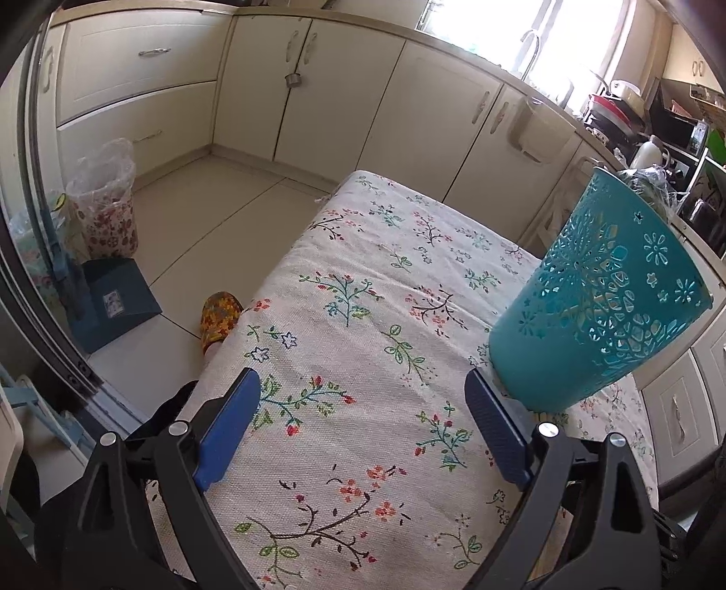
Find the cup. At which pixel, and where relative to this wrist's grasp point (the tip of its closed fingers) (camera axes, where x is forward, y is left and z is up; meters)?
[598,299], offset (-0.018, -0.131, 0.032)

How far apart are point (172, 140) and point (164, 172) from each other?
0.481 feet

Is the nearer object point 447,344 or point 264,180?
point 447,344

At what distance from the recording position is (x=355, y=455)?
118 millimetres

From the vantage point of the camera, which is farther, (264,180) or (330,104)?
(264,180)

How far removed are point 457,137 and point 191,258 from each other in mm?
974

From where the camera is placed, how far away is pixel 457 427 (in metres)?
0.147

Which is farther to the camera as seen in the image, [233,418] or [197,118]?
[197,118]

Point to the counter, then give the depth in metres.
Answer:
(363, 282), 0.202 metres

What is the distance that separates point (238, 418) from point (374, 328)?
0.106m

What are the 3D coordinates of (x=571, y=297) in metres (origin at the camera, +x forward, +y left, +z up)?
(0.131, -0.124, -0.001)

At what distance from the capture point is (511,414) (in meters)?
0.077

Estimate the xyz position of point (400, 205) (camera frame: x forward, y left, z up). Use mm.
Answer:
(309, -45, 103)

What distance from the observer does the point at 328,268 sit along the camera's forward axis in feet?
0.652

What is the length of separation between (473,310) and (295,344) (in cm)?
15.6

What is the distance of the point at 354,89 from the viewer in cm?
82.2

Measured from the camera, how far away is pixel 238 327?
14.6 cm

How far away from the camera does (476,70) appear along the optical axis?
0.664 meters

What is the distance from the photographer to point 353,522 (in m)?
0.094
